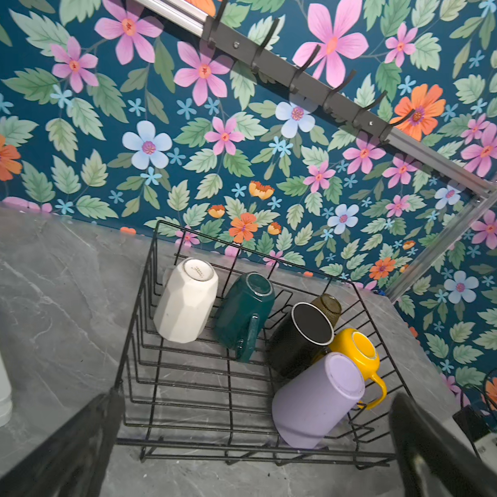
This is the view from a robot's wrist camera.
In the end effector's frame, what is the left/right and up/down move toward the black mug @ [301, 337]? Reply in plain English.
It's 7.8cm right and 21.6cm down.
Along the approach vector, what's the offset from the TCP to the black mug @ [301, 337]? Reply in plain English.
Approx. 26.8cm.
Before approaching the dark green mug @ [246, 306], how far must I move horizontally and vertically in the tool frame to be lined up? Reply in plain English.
It's 0.7cm left and 17.5cm down.
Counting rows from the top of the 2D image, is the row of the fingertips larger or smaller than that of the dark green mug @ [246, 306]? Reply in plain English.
The row number is larger for the fingertips.
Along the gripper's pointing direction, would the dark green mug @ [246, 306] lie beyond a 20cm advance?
yes
